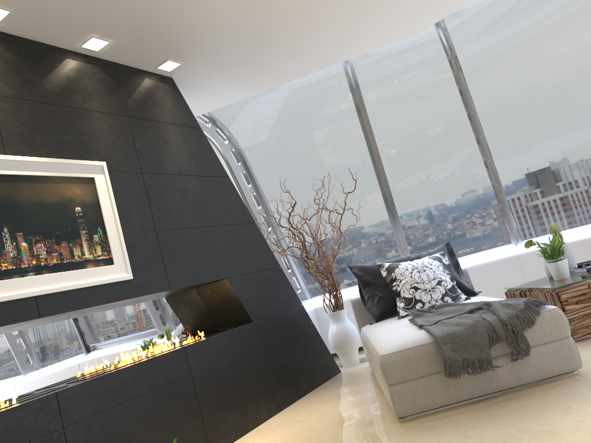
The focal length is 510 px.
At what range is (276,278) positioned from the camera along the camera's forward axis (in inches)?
184

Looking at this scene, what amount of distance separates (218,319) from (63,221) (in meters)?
1.72

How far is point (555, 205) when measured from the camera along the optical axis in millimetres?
5731

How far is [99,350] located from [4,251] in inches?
40.4

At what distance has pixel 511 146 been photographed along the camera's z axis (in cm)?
577

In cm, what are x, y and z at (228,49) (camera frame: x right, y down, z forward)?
(-54, -137, 409)

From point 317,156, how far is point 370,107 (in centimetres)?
85

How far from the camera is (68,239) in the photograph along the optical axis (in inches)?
120

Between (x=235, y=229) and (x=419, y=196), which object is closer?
(x=235, y=229)

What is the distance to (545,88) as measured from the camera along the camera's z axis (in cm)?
535

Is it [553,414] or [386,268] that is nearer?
[553,414]

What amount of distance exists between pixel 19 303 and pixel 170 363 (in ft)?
3.50

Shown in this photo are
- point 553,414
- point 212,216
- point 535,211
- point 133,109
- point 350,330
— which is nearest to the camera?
point 553,414

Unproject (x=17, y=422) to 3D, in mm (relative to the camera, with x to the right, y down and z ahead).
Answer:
(-1371, 990, 2520)

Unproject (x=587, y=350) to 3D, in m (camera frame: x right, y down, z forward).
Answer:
(2.00, 0.88, 3.50)

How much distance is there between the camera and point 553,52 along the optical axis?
5.18 meters

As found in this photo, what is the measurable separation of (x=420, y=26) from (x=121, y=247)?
10.7ft

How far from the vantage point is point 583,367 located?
10.4 feet

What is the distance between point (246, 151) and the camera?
637 centimetres

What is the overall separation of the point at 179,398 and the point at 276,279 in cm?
156

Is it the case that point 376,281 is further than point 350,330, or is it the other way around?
point 350,330

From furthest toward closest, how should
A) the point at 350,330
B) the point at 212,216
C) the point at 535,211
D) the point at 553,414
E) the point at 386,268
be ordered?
the point at 535,211 > the point at 350,330 > the point at 386,268 > the point at 212,216 > the point at 553,414

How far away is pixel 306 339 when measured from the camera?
4783mm
